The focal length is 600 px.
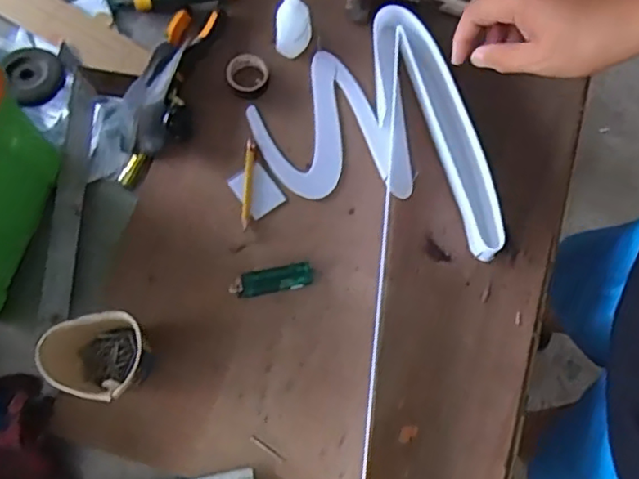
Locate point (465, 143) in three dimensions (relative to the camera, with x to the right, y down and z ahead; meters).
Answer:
(0.150, -0.098, 0.612)

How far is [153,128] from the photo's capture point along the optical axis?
0.617 m

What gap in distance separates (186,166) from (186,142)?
0.026m

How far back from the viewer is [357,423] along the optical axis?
1.849 feet

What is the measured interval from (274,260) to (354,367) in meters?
0.131

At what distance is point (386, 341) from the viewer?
0.584 m

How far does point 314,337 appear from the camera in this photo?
0.582 m

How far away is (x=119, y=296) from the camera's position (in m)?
0.589

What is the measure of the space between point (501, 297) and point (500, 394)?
0.094m

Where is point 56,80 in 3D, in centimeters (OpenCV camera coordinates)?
(-29.3, -17.7, 66.6)

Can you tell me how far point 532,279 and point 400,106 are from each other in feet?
0.734

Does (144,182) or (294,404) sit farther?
(144,182)

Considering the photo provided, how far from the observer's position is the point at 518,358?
589mm

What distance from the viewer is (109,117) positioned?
0.637m

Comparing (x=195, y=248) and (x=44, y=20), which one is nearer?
(x=195, y=248)

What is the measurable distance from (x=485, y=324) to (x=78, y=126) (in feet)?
1.535

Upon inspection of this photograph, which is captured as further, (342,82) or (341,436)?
(342,82)

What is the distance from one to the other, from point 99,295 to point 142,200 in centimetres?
10.5

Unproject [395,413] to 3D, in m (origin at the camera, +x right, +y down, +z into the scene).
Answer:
(0.071, 0.163, 0.561)

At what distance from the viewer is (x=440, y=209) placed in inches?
24.30

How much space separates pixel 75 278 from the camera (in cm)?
59.7
